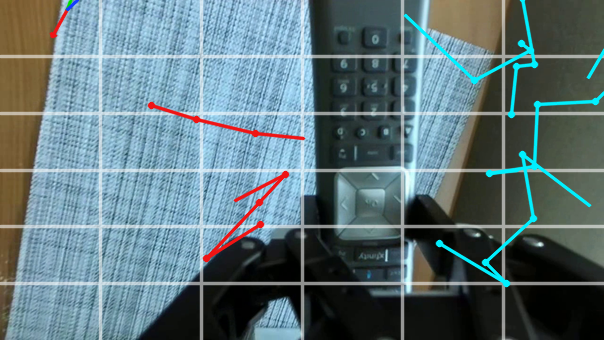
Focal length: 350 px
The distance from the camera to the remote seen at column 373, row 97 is 15 centimetres.
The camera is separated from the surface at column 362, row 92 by 15 centimetres.
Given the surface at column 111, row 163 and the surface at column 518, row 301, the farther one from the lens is the surface at column 111, row 163.
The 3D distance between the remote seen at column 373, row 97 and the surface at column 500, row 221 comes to 25 centimetres.
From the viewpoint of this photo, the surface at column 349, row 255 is 16 centimetres away.
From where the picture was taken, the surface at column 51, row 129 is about 28 centimetres away.
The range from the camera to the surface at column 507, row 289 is 9 centimetres.
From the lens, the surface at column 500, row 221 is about 33 centimetres away.
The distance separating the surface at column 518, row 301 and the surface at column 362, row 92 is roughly 9 centimetres.
